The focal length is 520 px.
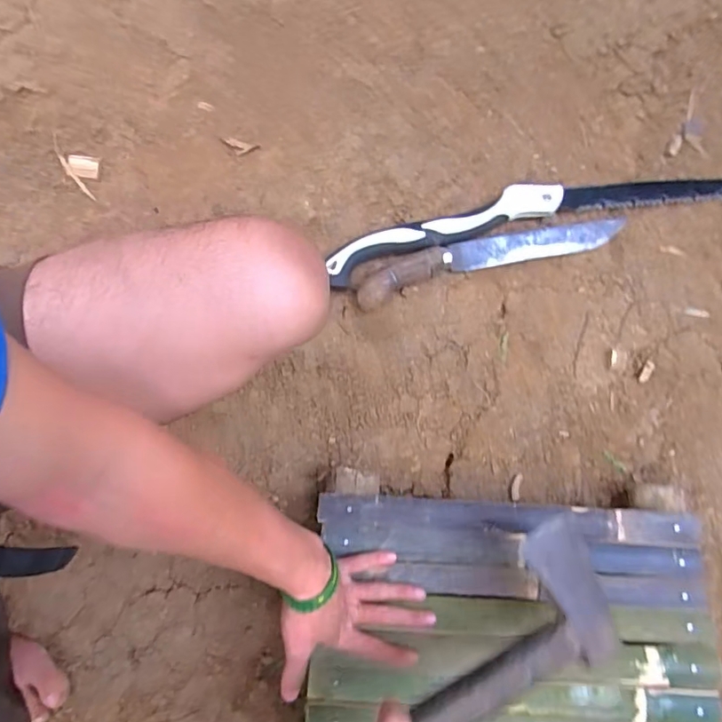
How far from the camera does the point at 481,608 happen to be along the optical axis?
535 millimetres

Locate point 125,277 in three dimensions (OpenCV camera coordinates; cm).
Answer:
(-15.5, -5.5, 34.7)

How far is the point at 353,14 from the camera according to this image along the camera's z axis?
793mm

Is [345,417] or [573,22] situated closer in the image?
[345,417]

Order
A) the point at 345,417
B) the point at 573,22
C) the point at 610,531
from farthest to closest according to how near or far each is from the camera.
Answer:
1. the point at 573,22
2. the point at 345,417
3. the point at 610,531

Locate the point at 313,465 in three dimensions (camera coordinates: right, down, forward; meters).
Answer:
(-0.058, 0.130, 0.646)

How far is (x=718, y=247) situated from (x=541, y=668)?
56.6 cm

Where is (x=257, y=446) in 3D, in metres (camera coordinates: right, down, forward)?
(-0.131, 0.108, 0.664)

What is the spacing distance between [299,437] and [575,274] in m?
0.41

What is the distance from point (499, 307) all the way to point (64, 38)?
0.76m

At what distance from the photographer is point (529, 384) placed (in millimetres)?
650

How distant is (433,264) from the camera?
652 millimetres

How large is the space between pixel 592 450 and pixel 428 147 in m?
0.45

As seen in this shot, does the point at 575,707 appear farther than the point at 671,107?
No

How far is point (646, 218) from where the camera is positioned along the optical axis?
68.4cm

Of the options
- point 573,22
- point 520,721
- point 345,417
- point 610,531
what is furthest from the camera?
point 573,22

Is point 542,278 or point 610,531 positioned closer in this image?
point 610,531

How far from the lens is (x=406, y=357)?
659mm

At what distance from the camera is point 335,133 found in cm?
73.8

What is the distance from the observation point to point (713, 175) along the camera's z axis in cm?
69.5

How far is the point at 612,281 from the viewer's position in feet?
2.21

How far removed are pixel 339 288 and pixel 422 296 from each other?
0.354 ft

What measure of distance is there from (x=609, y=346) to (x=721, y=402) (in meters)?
0.15
